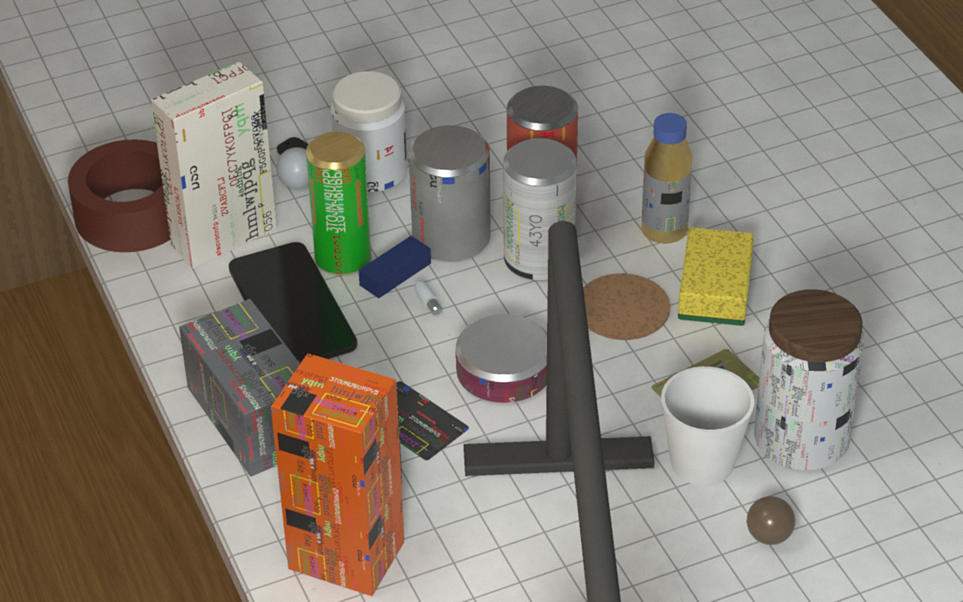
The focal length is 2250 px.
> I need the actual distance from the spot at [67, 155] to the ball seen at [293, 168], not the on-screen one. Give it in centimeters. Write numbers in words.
Twenty-four centimetres
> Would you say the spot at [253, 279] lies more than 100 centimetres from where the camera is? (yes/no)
Yes
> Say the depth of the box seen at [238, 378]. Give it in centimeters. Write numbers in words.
One hundred eighty-eight centimetres
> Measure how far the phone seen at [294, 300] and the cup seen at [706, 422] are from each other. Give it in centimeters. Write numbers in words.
Forty centimetres
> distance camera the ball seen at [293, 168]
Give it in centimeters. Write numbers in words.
Two hundred fifteen centimetres
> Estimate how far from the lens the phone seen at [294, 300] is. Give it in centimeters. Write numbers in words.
Two hundred five centimetres
